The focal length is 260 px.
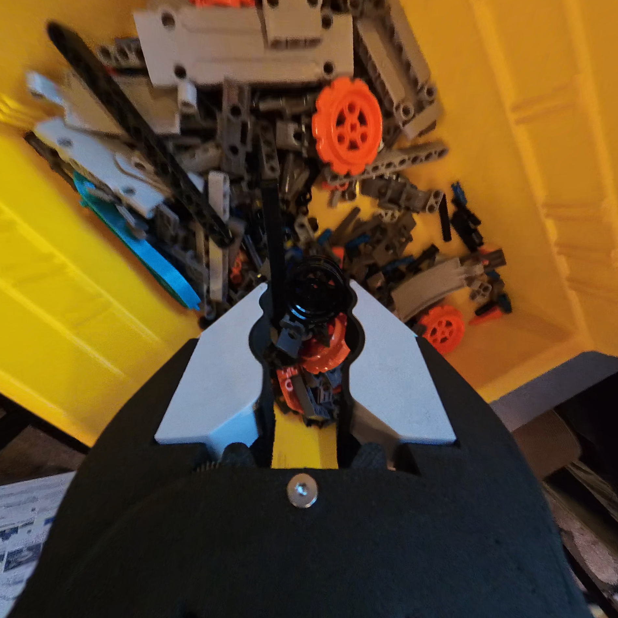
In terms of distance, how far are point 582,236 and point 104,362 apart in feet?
0.708

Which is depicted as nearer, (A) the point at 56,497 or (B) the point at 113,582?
(B) the point at 113,582

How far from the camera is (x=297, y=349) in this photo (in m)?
0.151

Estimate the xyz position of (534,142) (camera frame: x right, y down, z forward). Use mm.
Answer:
(95, -70, 109)

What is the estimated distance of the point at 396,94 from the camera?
12.6 cm

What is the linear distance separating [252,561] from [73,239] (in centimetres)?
15.4

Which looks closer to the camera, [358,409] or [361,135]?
[358,409]

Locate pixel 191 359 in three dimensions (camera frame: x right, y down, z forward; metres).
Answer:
(-0.038, 0.016, 0.086)

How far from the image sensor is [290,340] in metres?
0.147

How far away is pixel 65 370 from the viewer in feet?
0.317

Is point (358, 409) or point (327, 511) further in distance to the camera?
point (358, 409)

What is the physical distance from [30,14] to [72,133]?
3.7 centimetres

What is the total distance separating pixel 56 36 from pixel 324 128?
0.108 metres

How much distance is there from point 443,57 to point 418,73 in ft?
0.038

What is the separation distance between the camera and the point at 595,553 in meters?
1.755

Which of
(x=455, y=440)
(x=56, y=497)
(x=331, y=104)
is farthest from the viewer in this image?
(x=56, y=497)

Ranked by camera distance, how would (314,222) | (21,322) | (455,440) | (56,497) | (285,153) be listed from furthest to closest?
1. (56,497)
2. (314,222)
3. (285,153)
4. (21,322)
5. (455,440)

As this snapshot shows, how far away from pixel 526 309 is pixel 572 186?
0.338 feet

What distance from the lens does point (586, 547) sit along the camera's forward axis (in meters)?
1.726

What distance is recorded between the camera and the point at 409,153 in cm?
14.5

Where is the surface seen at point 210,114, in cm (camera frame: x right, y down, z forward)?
(-4.7, -9.3, 12.5)

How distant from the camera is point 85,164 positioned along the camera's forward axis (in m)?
0.120

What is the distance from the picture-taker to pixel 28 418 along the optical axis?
99.5 cm
